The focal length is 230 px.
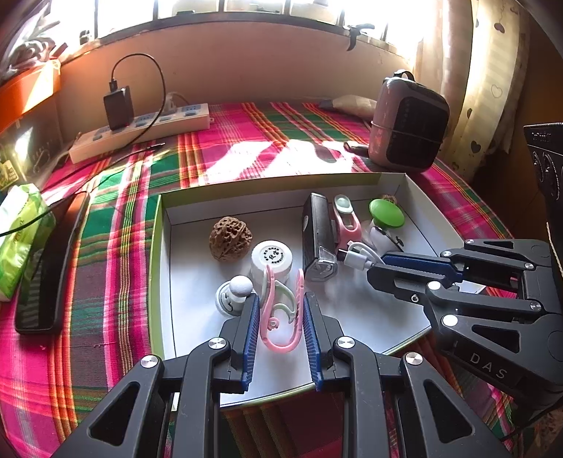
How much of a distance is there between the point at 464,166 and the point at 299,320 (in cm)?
97.0

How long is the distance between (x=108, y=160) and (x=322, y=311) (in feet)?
1.133

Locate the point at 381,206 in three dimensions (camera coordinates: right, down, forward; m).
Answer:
(0.084, -0.020, 0.176)

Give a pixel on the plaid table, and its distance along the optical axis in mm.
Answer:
[243, 147], 275 mm

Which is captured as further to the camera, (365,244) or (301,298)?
(365,244)

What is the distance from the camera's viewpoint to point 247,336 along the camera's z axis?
8.2cm

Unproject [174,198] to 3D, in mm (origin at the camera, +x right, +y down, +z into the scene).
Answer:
(-82, -24, 159)

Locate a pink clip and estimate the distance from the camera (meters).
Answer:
(268,311), 0.110 meters

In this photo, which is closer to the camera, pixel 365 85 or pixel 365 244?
pixel 365 244

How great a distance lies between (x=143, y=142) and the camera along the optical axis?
28.5 centimetres

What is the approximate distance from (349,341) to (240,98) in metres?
0.510

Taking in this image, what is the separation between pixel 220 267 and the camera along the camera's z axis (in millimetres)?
154

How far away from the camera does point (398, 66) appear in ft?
1.501

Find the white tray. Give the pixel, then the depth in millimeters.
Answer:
[192,286], 142 millimeters

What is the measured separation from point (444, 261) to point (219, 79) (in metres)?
0.501

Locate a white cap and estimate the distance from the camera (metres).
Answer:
(272, 257), 0.143 metres

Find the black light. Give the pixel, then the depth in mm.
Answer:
[317,235], 150 mm

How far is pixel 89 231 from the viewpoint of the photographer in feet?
0.529

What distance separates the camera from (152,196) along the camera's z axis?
20.0 centimetres

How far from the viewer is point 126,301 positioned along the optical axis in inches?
4.98

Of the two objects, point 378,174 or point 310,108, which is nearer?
point 378,174

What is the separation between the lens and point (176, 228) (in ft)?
0.570
